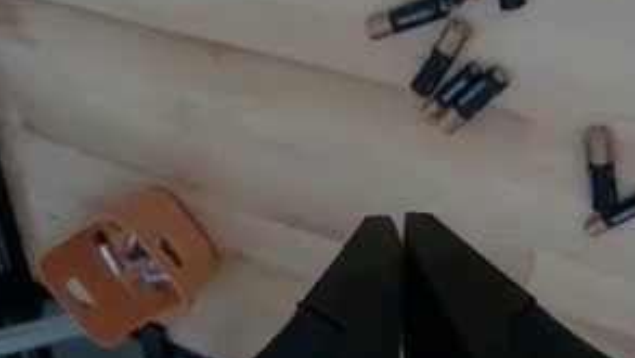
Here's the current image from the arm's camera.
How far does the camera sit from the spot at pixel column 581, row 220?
42 centimetres
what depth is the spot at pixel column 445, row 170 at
44 centimetres
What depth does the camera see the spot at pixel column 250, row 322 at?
62 centimetres
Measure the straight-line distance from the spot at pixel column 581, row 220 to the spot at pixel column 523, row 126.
7 centimetres
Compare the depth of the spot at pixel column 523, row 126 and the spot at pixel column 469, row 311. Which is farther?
the spot at pixel column 523, row 126
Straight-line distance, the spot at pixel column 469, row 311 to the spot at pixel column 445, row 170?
37 centimetres
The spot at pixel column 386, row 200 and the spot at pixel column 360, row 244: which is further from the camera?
the spot at pixel column 386, row 200
